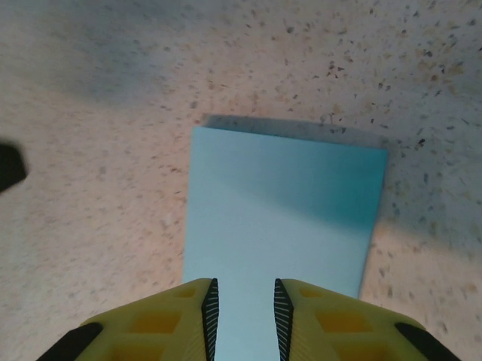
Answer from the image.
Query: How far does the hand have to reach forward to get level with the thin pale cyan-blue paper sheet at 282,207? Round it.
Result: 0.06 m.
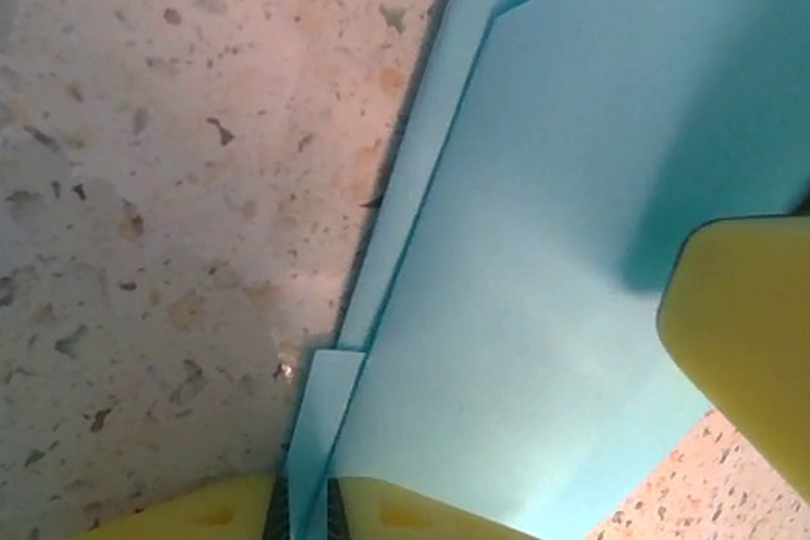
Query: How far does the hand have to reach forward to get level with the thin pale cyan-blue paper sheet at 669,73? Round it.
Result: 0.04 m.
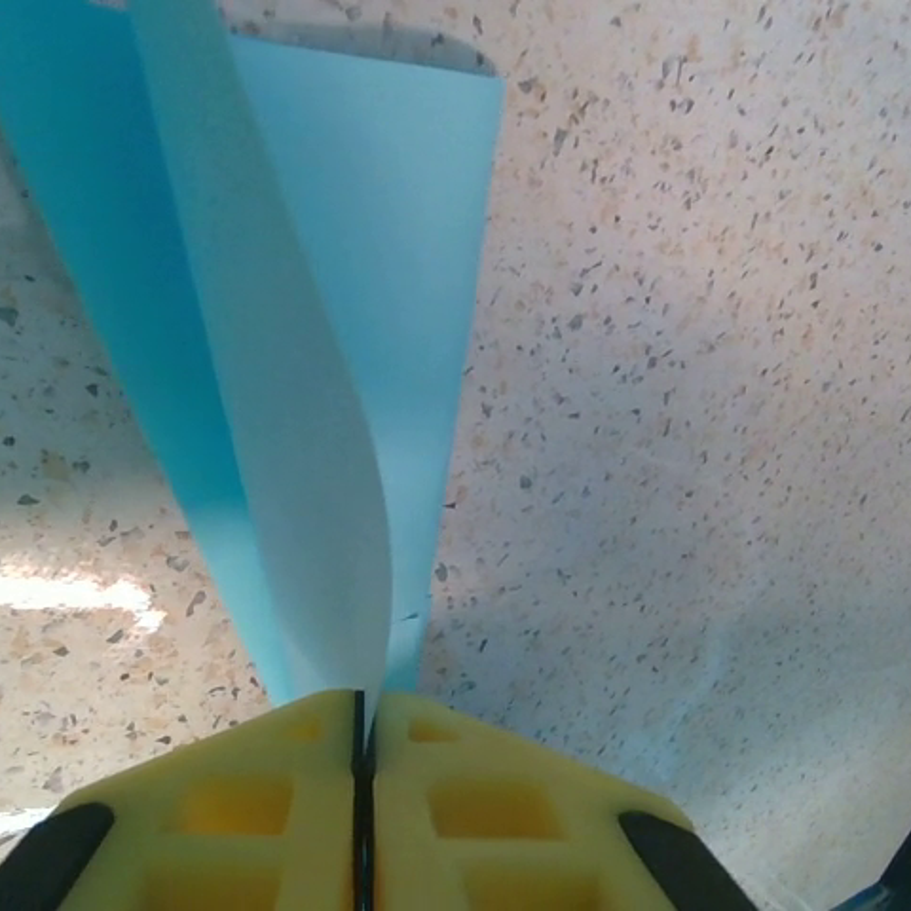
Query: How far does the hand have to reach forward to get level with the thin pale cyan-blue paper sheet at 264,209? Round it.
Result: 0.03 m.
